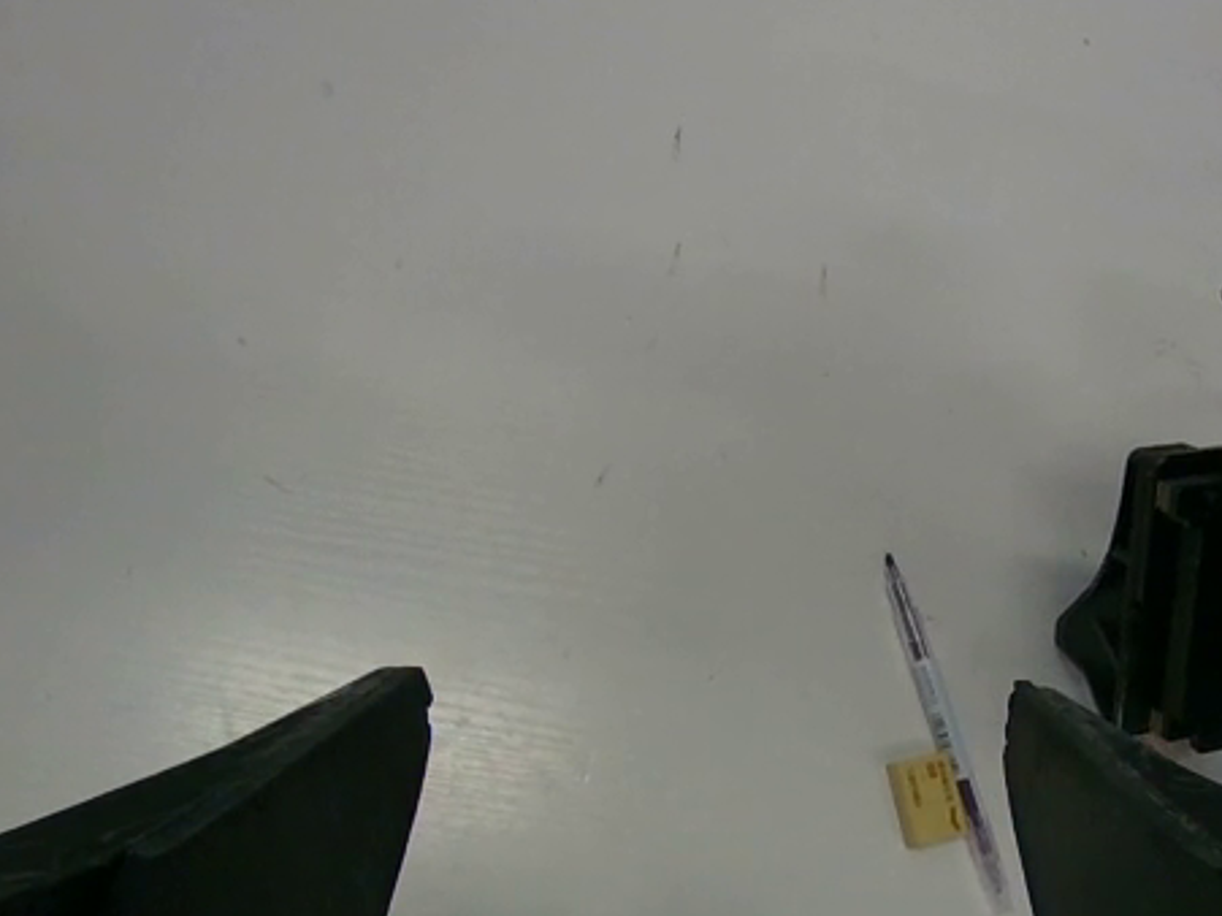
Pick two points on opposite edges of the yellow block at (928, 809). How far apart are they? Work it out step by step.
Real size ≈ 3.3 cm
Edge pixels: (916, 758), (937, 845)
Apparent size = √((937 − 916)² + (845 − 758)²) = 89 px
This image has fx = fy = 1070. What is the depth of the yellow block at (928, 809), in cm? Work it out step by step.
Depth = focal length × real size ÷ apparent size = 1070 × 3.3 ÷ 89 = 39.7 cm
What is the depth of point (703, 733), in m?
0.393
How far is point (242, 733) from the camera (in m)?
0.356
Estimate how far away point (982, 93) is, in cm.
49.9
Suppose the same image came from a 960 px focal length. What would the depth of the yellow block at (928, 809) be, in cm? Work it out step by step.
Depth = focal length × real size ÷ apparent size = 960 × 3.3 ÷ 89 = 35.6 cm
